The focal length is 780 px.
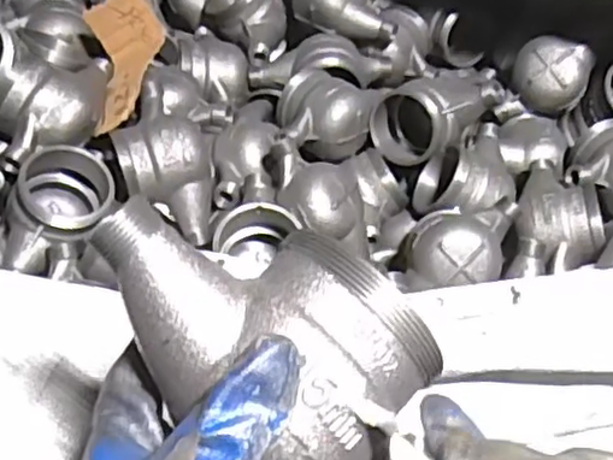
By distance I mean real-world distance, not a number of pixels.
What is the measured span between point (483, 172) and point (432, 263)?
12.5 cm

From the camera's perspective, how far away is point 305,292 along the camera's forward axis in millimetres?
264

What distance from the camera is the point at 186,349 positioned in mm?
256

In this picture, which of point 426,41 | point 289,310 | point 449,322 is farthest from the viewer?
point 426,41

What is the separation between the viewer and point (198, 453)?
0.740 feet

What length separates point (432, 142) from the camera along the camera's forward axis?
757 millimetres

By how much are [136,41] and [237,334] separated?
59.2cm

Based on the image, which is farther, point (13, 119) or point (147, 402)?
point (13, 119)

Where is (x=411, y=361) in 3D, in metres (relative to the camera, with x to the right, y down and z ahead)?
(0.036, 0.046, 0.269)

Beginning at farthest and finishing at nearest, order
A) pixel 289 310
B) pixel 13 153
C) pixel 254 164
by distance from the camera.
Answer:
pixel 254 164 → pixel 13 153 → pixel 289 310

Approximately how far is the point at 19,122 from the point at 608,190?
55.1 cm

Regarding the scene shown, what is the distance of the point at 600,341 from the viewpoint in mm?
403

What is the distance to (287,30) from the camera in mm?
915

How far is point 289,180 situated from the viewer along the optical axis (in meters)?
0.71

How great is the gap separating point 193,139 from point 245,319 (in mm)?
464

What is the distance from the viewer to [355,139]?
805 millimetres

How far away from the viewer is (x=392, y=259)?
2.518 feet

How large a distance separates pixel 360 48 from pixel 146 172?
319 mm

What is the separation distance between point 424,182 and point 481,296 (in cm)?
37.9

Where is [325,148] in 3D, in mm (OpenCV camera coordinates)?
(20, -84, 803)

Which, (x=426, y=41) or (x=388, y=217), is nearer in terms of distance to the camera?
(x=388, y=217)

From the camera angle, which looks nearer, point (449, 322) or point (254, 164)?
point (449, 322)

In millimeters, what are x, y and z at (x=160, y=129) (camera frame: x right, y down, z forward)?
(-129, -89, 697)
